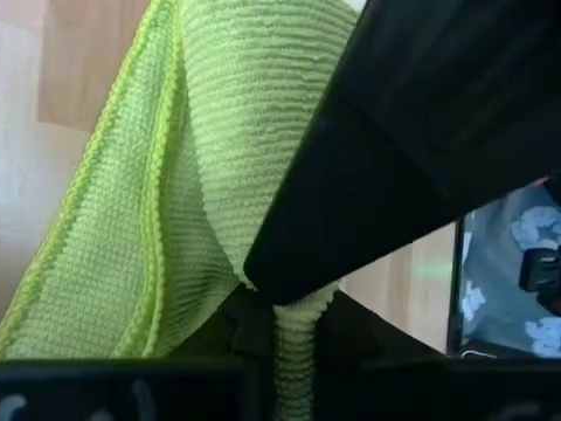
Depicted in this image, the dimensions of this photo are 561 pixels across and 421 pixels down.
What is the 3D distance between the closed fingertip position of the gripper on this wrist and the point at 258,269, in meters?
0.032

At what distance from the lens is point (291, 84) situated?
88 millimetres

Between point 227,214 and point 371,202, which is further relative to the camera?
point 227,214

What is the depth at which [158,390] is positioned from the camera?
0.034 m

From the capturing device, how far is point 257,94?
87 mm

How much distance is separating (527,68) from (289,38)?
2.03 inches

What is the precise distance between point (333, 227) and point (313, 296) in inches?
0.83

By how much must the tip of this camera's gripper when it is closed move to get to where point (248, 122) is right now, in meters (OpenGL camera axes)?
(-0.008, 0.041, 0.022)

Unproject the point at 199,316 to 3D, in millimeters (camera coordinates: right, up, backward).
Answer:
(-23, -30, -107)

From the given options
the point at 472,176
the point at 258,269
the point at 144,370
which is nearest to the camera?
the point at 144,370

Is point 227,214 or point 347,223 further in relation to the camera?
point 227,214

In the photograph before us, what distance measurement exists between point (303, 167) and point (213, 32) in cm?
4.5

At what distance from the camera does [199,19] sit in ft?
0.284

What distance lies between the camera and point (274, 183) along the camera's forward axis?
0.091 metres

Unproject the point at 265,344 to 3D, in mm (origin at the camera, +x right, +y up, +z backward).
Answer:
(-3, -22, -63)

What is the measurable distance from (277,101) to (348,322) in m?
0.051

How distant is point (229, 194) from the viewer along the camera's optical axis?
0.296 feet

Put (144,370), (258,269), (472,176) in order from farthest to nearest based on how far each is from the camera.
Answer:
(258,269)
(472,176)
(144,370)

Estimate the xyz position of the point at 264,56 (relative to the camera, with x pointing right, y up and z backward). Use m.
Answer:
(-0.004, 0.035, -0.086)

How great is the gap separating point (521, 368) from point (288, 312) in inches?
1.94

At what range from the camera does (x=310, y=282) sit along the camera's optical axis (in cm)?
7.4

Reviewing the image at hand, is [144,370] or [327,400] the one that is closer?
[144,370]

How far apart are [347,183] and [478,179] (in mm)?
18

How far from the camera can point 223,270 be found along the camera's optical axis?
4.31 inches

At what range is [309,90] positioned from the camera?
90mm
